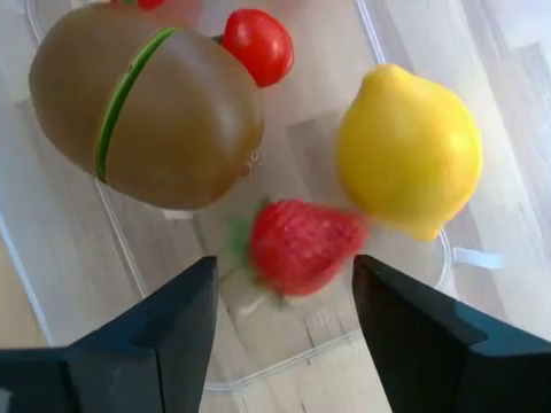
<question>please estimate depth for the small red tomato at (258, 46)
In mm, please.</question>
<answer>Its depth is about 119 millimetres.</answer>
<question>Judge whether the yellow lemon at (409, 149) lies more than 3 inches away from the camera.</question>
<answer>yep</answer>
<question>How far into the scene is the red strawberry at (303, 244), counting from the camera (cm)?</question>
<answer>About 12.7 centimetres.</answer>
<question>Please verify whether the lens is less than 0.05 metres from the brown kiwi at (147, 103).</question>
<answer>nope</answer>
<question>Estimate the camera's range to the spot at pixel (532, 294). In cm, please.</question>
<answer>Maybe 17.2 centimetres.</answer>
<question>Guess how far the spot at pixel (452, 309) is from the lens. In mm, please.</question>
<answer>About 75 millimetres from the camera.</answer>
